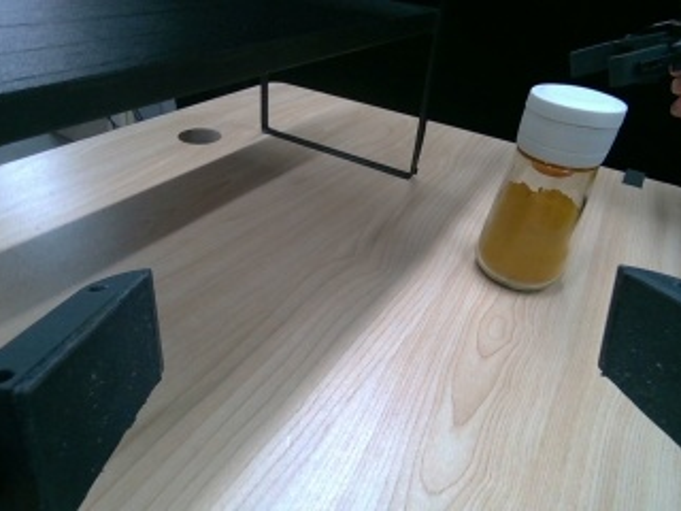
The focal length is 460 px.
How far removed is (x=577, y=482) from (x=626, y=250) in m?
0.288

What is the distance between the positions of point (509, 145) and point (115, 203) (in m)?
0.544

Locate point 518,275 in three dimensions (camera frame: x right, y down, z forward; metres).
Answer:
(0.140, 0.016, 0.368)

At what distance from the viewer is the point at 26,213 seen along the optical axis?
42.8cm

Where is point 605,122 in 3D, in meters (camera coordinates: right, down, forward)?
(0.171, -0.086, 0.300)

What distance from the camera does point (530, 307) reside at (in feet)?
1.212

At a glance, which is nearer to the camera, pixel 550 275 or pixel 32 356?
pixel 32 356

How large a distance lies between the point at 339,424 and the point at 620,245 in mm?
359

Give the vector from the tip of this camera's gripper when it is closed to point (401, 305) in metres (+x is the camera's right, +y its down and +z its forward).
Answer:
(0.040, 0.031, 0.245)

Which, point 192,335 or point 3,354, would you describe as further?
point 192,335

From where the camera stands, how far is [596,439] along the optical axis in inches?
10.65

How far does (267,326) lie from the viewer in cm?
32.8

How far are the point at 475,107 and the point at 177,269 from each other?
3.600ft

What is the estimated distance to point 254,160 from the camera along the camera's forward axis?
22.27 inches

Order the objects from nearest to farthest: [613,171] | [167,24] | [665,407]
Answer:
[665,407] < [167,24] < [613,171]

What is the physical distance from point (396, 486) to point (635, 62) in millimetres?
413

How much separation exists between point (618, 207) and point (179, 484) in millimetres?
534

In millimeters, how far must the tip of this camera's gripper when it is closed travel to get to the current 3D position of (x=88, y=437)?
67

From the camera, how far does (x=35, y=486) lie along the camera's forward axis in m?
0.057

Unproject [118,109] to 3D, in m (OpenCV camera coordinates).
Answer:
(-0.093, -0.061, 0.191)

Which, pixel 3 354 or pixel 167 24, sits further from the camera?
pixel 167 24

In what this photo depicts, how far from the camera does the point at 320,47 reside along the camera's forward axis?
0.298 meters

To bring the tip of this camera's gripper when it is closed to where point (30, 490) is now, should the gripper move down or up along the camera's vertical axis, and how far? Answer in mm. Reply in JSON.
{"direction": "down", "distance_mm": 22}

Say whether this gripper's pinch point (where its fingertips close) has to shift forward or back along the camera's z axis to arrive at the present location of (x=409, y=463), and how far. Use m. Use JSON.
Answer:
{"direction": "forward", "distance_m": 0.135}

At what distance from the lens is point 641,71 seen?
1.363ft

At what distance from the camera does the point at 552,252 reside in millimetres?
359

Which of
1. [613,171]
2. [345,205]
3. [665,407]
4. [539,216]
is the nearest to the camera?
[665,407]
